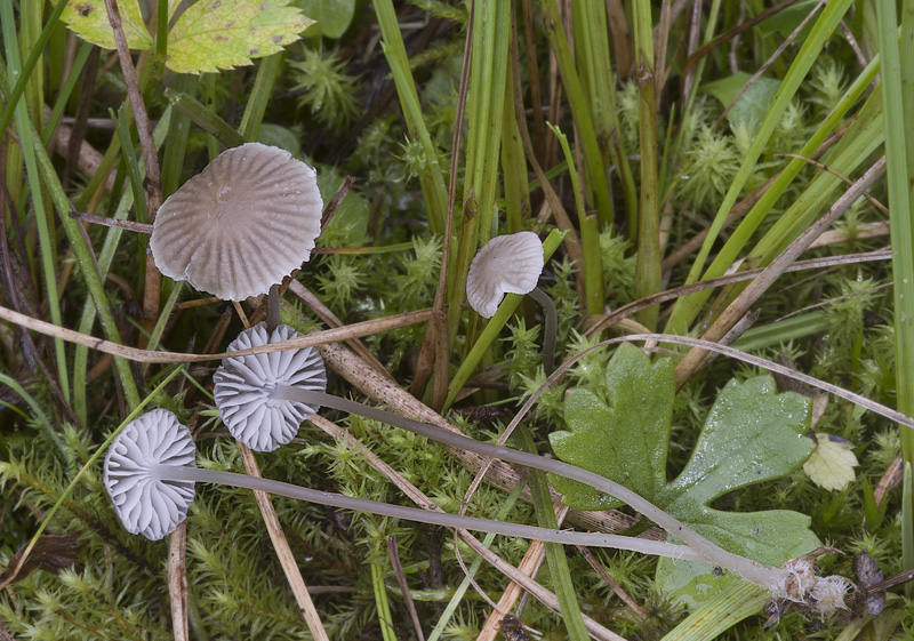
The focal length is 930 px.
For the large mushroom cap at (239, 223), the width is 2 centimetres.
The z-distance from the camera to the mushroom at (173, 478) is 11 centimetres.
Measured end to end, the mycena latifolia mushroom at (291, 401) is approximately 7 centimetres.
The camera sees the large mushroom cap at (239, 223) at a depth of 10 centimetres.
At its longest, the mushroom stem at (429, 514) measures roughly 6 centimetres.
